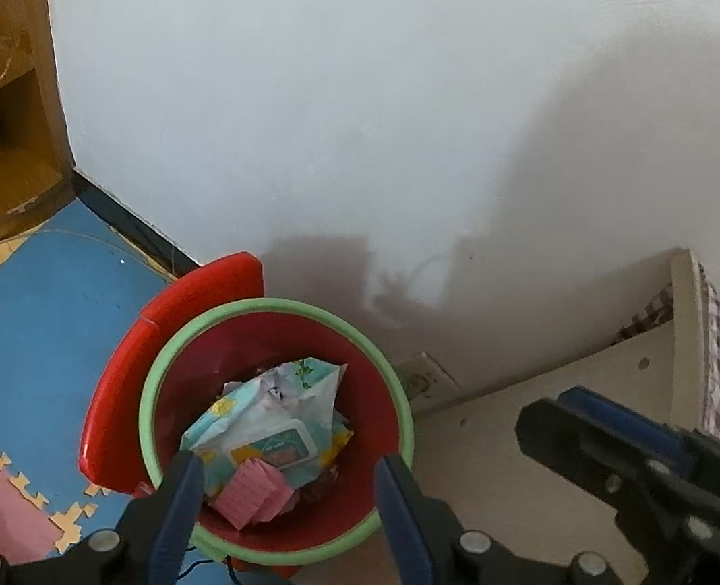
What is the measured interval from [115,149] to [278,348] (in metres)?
0.500

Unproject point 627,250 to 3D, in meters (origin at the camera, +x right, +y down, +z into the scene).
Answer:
(0.249, -0.048, 0.327)

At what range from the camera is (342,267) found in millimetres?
571

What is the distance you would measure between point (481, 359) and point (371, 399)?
0.660 feet

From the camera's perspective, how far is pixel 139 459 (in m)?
0.338

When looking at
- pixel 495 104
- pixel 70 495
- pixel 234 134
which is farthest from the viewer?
pixel 70 495

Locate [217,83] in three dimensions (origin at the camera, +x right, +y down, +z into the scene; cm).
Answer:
(-15.2, -25.0, 42.1)

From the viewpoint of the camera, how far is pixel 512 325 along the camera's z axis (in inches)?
18.84

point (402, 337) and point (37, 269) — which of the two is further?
point (37, 269)

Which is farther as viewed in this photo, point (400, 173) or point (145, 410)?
point (400, 173)

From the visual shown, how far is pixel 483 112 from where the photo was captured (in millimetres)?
320

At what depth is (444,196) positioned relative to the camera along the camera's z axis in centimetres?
40.5

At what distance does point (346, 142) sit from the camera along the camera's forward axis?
1.357 ft

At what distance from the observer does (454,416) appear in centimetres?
58.0

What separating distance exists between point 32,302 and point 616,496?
986mm

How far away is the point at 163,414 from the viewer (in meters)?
0.342

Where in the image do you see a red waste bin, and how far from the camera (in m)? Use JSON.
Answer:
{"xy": [276, 426], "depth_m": 0.405}

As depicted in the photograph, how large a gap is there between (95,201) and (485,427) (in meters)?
0.907
